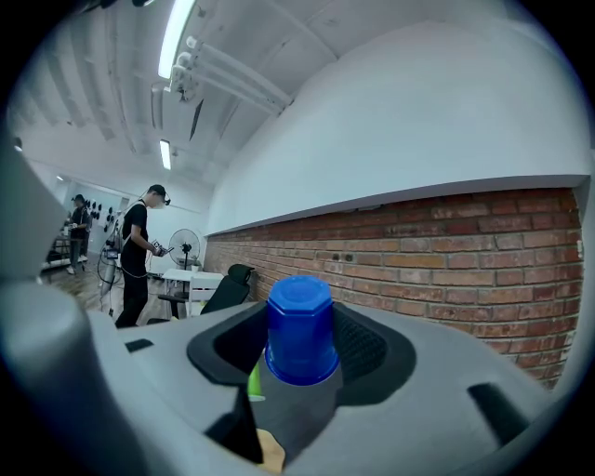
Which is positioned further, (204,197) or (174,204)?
(204,197)

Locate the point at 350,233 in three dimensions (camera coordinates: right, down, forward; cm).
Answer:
(25.4, 0.7, 65.3)

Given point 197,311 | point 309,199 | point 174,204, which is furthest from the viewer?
point 174,204

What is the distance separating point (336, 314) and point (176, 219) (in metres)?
5.038

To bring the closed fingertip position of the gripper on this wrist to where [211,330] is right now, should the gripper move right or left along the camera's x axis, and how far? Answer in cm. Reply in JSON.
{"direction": "left", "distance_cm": 4.0}

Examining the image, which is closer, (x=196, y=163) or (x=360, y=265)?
(x=360, y=265)

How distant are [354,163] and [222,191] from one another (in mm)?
2999

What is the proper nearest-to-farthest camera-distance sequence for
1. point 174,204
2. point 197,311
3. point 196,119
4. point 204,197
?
point 197,311
point 196,119
point 174,204
point 204,197

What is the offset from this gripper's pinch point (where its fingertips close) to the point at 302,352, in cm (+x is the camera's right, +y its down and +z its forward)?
(1.0, 4.7, -1.2)

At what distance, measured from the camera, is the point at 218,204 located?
2.780 m

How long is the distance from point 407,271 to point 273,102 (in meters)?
1.961

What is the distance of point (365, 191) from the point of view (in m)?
0.494

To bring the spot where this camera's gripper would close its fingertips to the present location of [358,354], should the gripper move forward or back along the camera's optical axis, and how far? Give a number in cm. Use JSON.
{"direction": "back", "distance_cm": 3.9}

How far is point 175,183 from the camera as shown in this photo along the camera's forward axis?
337.2 cm

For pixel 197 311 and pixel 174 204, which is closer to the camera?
pixel 197 311

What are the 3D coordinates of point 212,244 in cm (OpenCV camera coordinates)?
(-216.5, 32.0, 318.2)

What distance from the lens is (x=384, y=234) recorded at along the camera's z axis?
0.534 metres

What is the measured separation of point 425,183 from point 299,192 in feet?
1.973

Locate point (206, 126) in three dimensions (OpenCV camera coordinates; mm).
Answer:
(-1674, -1927, 1916)

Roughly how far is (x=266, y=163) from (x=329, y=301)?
1.432 meters

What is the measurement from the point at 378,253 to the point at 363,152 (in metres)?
0.436

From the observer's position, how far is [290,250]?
95.4cm

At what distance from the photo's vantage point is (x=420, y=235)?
428 mm

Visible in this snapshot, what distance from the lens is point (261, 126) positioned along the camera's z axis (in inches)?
72.81

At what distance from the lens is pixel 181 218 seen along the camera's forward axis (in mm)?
3549

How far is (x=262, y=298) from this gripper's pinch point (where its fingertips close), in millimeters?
1143

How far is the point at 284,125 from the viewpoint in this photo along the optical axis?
3.939 ft
